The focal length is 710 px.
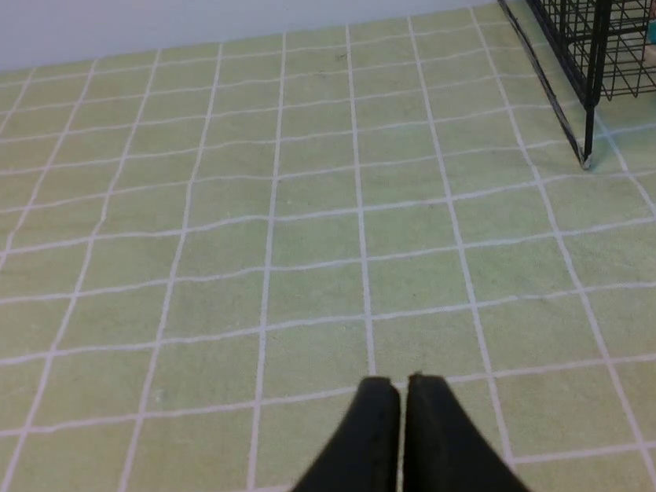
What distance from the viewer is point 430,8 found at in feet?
1.800

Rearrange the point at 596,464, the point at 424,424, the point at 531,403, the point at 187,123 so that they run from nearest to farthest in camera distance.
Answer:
the point at 424,424, the point at 596,464, the point at 531,403, the point at 187,123

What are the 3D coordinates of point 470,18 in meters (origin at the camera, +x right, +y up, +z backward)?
(0.108, 0.173, -0.533)

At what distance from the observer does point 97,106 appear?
0.509 meters

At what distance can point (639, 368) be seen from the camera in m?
0.276

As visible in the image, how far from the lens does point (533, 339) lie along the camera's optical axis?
29.5 cm

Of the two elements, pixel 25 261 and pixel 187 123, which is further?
pixel 187 123

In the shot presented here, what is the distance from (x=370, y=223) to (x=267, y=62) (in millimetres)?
207

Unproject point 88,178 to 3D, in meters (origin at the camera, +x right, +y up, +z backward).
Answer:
(-0.143, 0.040, -0.441)

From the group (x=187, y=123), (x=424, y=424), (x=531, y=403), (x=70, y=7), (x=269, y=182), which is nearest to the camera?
(x=424, y=424)

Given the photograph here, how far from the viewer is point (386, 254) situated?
0.350 metres

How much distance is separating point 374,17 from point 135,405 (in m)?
0.368

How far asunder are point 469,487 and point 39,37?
56.5 centimetres

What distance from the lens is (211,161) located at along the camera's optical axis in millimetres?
436

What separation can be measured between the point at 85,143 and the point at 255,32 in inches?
6.52

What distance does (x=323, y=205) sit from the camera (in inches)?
15.24

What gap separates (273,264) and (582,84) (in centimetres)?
18.4

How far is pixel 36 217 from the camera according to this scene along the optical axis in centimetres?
41.9

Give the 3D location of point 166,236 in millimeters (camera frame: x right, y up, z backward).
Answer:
(-85, 5, -387)

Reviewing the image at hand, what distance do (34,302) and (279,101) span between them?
20.3 cm

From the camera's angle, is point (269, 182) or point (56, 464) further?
point (269, 182)

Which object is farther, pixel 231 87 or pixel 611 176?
pixel 231 87

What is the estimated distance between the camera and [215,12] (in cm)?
54.8
